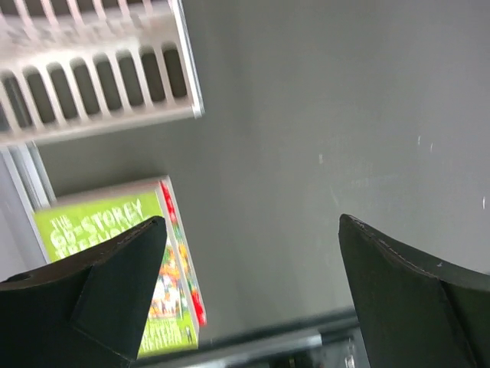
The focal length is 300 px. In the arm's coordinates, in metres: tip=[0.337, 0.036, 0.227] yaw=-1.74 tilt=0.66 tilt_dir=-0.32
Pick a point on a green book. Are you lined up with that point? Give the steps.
Green book: at (108, 231)
Spot straight below the gripper: (232, 161)
Offset right in the picture ≈ -0.134 m
Offset up in the picture ≈ -0.064 m
Picture right, in the arm's axes = (cos(yaw), sin(yaw)) = (cos(-1.74), sin(-1.74)) = (-0.168, -0.986)
Picture up, in the arm's axes = (-sin(yaw), cos(yaw)) = (0.986, -0.168)
Move = offset right × picture right + offset up × picture up = -0.134 × (-0.168, -0.986) + (-0.064) × (0.986, -0.168) = (-0.041, 0.143) m
Goal = tip + move = (0.337, 0.036) + (-0.041, 0.143) = (0.296, 0.179) m
Length of the move = √((-0.041)² + 0.143²) = 0.149 m
Lined up (within 0.02 m)? 0.149 ≥ 0.02, so no
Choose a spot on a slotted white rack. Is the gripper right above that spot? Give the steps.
Slotted white rack: at (100, 85)
Spot straight below the gripper: (232, 161)
Offset right in the picture ≈ -0.138 m
Offset up in the picture ≈ 0.086 m
Picture right, in the arm's axes = (cos(yaw), sin(yaw)) = (cos(-1.74), sin(-1.74)) = (-0.168, -0.986)
Picture up, in the arm's axes = (-sin(yaw), cos(yaw)) = (0.986, -0.168)
Move = offset right × picture right + offset up × picture up = -0.138 × (-0.168, -0.986) + 0.086 × (0.986, -0.168) = (0.108, 0.122) m
Goal = tip + move = (0.337, 0.036) + (0.108, 0.122) = (0.445, 0.158) m
Length of the move = √(0.108² + 0.122²) = 0.163 m
Lined up (within 0.02 m)? 0.163 ≥ 0.02, so no
